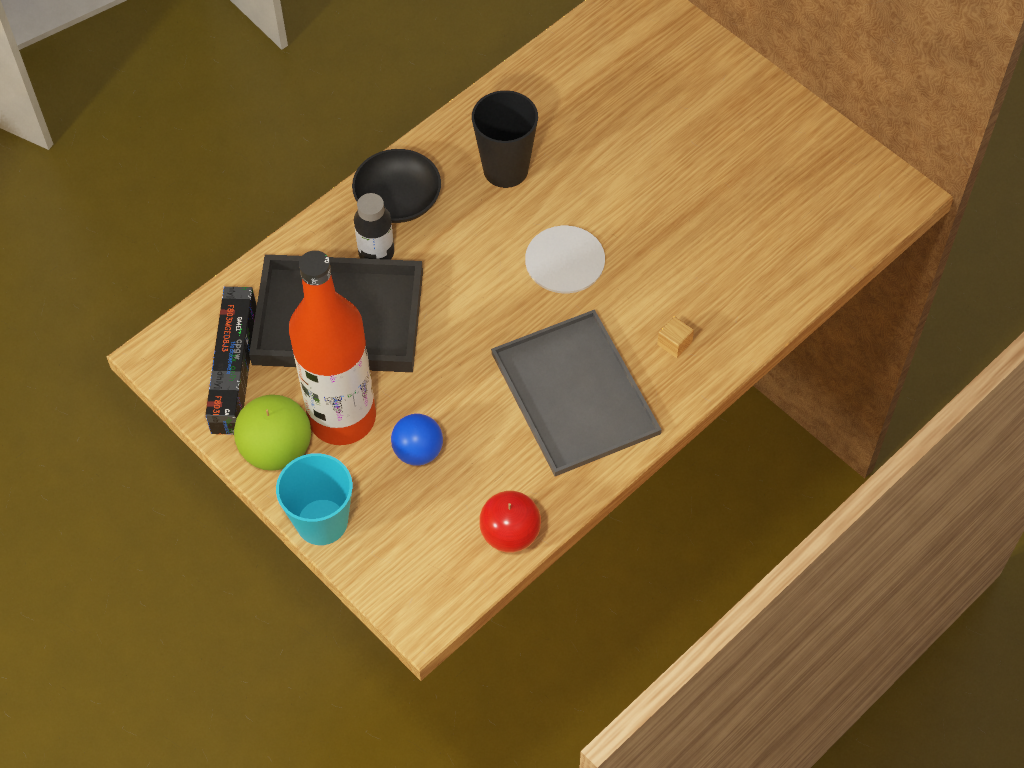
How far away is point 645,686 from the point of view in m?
2.601

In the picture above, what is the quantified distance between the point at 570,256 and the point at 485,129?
18.6 cm

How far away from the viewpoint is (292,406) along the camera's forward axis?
1.940 meters

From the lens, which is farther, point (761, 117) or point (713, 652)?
point (761, 117)

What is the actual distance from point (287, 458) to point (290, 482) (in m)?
0.039

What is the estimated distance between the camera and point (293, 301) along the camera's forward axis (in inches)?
82.09

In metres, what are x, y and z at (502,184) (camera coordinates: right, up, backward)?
(-0.011, 0.239, -2.162)

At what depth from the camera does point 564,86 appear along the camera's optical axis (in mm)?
2247

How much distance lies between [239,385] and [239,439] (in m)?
0.078

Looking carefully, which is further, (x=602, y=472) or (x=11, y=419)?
(x=11, y=419)

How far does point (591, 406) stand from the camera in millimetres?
2011

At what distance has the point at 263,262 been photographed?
6.853 ft

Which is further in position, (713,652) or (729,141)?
(729,141)

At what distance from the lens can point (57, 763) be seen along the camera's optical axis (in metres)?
2.550

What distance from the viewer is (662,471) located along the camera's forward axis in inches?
109.37

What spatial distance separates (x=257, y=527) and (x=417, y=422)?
33.92 inches

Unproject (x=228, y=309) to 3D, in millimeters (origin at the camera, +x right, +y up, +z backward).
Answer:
(-320, 84, -2032)

